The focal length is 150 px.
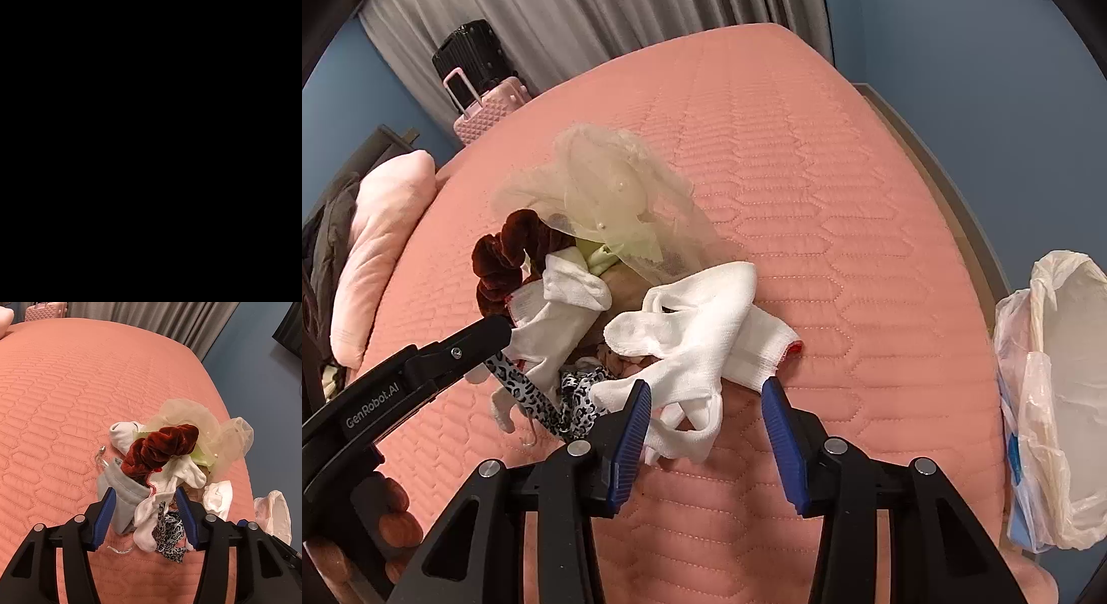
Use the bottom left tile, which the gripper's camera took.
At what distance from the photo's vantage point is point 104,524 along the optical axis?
0.084 meters

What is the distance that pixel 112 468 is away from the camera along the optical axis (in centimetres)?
15.3

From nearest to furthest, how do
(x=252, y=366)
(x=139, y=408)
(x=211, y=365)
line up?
(x=139, y=408), (x=252, y=366), (x=211, y=365)

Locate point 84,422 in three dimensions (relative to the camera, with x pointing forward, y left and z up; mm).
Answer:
(219, 107, 48)

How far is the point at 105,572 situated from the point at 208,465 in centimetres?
17.9

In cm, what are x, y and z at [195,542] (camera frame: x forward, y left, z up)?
(6.6, -2.4, -4.8)

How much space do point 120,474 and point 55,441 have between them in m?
0.121

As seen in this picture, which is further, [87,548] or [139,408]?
[139,408]

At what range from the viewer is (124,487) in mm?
144

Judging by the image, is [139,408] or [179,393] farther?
[179,393]

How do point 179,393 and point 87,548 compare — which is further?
point 179,393

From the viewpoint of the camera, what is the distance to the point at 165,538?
0.148 m

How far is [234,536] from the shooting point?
0.209 feet

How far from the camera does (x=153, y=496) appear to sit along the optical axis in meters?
0.135

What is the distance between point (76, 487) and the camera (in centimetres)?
16.4

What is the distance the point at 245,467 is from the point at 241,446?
214 millimetres

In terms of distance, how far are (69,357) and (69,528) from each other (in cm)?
44.3

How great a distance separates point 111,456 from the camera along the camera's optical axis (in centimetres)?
20.8

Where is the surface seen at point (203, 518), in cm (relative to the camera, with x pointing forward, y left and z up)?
(7.8, -3.1, -3.9)

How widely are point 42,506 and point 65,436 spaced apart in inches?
4.20

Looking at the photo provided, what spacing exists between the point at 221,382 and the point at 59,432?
148.0 centimetres

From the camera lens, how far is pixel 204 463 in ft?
0.553

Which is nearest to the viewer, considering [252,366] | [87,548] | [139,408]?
[87,548]
